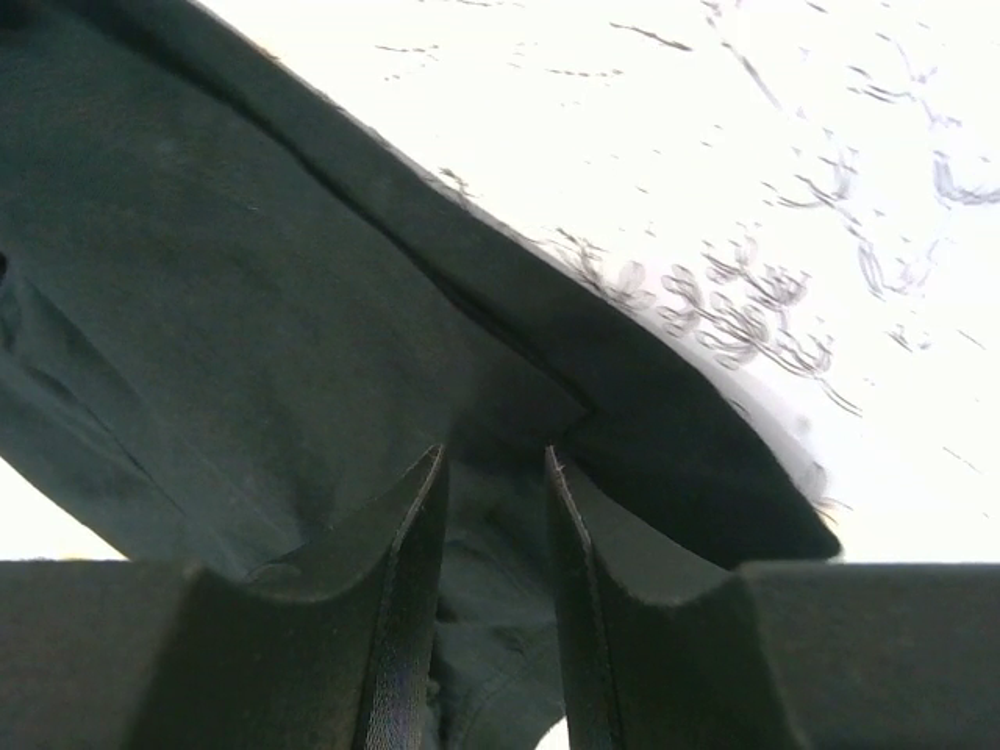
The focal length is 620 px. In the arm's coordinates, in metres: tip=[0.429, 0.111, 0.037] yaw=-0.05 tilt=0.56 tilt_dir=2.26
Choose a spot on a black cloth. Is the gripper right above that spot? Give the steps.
Black cloth: pixel (252, 311)
Where the gripper would land: (511, 439)
Offset right in the picture ≈ -0.075 m
Offset up in the picture ≈ 0.026 m
Picture right, in the arm's axes = (cos(yaw), sin(yaw)) = (cos(-0.05), sin(-0.05)) = (0.999, -0.050)
Picture up, in the arm's axes = (-sin(yaw), cos(yaw)) = (0.050, 0.999)
Move = offset right × picture right + offset up × picture up = -0.075 × (0.999, -0.050) + 0.026 × (0.050, 0.999) = (-0.074, 0.030) m
Goal = tip + move = (0.429, 0.111) + (-0.074, 0.030) = (0.355, 0.141) m
Distance to move = √((-0.074)² + 0.030²) = 0.080 m
Lined up (within 0.02 m)? 0.080 ≥ 0.02, so no
